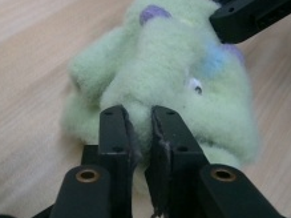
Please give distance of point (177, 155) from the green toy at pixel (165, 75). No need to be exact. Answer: approx. 4 centimeters
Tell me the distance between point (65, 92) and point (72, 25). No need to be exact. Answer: approx. 5 centimeters
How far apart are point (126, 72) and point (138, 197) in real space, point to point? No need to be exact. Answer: approx. 7 centimeters
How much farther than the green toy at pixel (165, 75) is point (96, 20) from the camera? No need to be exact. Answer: approx. 10 centimeters
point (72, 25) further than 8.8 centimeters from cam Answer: yes
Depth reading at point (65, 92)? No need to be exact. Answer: approx. 16 centimeters
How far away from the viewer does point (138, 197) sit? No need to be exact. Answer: approx. 14 centimeters
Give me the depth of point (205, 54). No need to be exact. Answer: approx. 13 centimeters
